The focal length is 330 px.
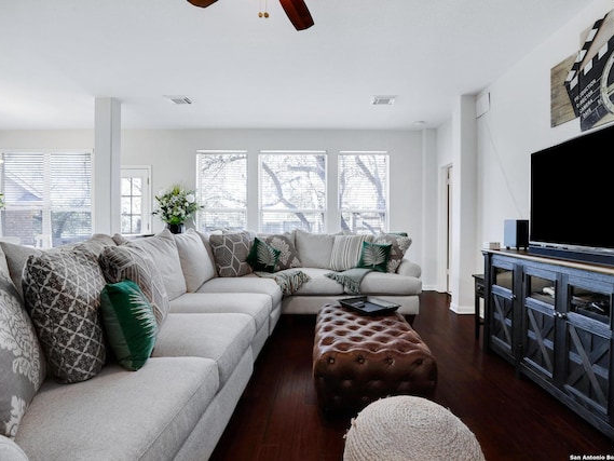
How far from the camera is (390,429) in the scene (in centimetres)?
109

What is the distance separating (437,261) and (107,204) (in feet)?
15.9

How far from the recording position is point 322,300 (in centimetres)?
351

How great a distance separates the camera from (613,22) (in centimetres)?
207

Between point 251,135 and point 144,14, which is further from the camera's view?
point 251,135

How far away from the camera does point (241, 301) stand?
2453 millimetres

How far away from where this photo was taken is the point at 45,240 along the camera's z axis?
5.74 meters

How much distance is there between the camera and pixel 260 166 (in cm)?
552

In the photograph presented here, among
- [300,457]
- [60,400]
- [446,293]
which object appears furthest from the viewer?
[446,293]

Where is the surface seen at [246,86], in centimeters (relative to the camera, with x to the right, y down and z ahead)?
(-68, -163, 376)

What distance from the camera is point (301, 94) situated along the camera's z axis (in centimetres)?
395

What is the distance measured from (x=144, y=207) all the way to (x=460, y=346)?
5.18m

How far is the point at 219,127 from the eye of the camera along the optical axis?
547 cm

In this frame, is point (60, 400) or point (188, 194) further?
point (188, 194)

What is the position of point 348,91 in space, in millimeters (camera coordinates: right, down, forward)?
(483, -1624, 3820)

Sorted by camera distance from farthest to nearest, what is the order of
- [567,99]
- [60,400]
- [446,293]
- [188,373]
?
[446,293], [567,99], [188,373], [60,400]

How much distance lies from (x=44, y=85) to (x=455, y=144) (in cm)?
493

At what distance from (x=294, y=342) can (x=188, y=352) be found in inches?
63.1

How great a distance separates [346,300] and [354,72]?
2294 millimetres

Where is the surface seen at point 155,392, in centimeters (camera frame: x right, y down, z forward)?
(-51, 54, 112)

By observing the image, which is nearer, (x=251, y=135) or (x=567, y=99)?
(x=567, y=99)

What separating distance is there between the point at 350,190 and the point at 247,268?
2529 mm

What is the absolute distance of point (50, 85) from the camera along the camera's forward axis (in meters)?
3.89
